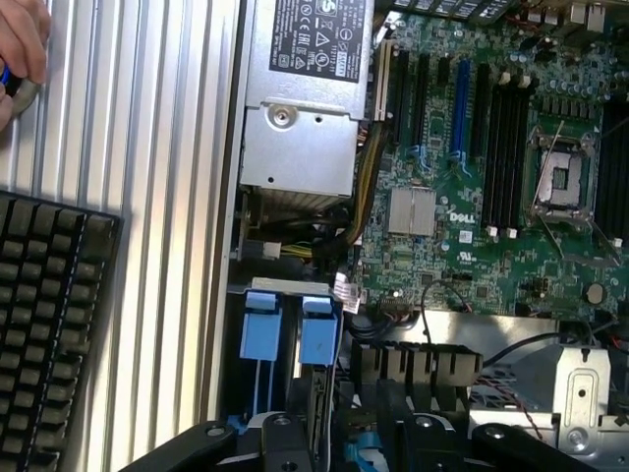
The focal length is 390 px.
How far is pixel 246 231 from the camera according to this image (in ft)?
0.79

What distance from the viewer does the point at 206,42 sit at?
370 mm

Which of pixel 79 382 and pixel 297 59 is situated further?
pixel 79 382

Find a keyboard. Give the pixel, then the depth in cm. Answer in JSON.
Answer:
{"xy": [48, 325], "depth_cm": 32.0}

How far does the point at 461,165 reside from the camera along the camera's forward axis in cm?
36.9

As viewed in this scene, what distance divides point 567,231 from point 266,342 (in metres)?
0.34

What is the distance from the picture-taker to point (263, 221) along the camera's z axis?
0.29 metres

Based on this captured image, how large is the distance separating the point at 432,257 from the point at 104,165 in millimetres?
321

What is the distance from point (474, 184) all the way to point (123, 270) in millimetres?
345

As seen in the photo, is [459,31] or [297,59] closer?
[297,59]

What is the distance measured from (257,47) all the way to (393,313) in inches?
10.03

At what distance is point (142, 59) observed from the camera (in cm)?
36.3

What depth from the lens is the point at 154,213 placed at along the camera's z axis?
0.37 meters

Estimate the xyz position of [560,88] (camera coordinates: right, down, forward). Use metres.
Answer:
(0.245, -0.151, 0.380)

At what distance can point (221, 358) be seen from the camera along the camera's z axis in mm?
206

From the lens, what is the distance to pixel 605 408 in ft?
1.01

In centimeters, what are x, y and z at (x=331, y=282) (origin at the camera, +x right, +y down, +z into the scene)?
(1.4, 3.3, 30.5)

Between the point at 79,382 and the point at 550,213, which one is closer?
the point at 79,382
